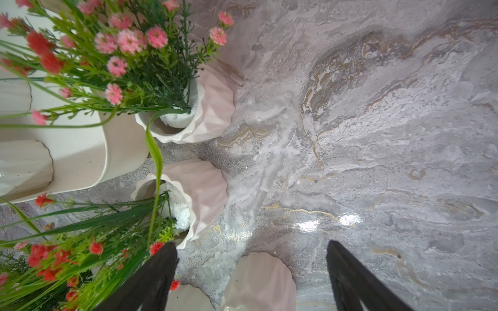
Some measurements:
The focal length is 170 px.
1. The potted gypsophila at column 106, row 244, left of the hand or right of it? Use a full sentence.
In the photo, the potted gypsophila at column 106, row 244 is found to the left of the gripper.
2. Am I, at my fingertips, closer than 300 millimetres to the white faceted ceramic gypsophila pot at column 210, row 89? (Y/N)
Y
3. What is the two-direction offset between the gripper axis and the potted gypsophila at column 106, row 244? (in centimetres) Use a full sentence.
Aligning the claw with the potted gypsophila at column 106, row 244 in the gripper's frame takes 11.9 centimetres left and 4.0 centimetres down.
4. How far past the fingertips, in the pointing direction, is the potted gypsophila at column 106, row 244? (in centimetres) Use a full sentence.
The forward offset of the potted gypsophila at column 106, row 244 from the gripper's fingertips along the gripper's pointing direction is 3.3 centimetres.
